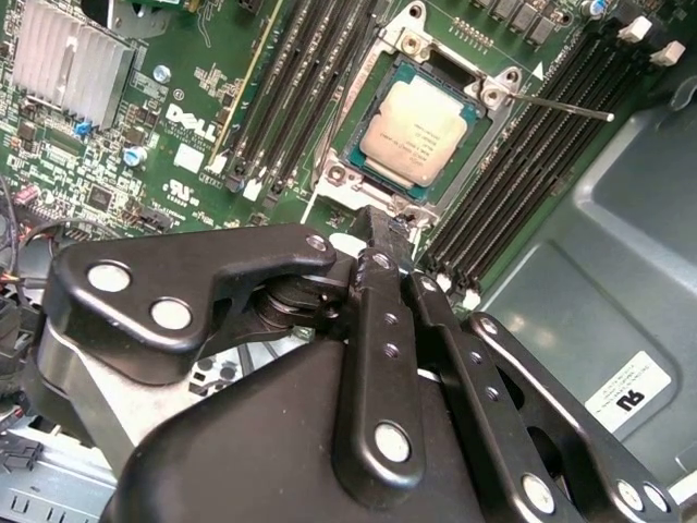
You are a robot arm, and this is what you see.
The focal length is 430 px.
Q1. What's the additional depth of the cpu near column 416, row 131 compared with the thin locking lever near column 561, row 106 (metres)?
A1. 0.044

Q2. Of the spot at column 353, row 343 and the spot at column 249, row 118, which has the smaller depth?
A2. spot at column 353, row 343

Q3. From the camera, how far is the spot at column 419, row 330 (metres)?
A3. 0.109

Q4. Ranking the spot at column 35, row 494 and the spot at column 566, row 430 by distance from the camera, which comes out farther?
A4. spot at column 35, row 494

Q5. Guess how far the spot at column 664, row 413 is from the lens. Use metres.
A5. 0.137

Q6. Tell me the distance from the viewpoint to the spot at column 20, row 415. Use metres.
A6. 0.204

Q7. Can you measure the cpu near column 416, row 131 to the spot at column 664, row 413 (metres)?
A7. 0.150

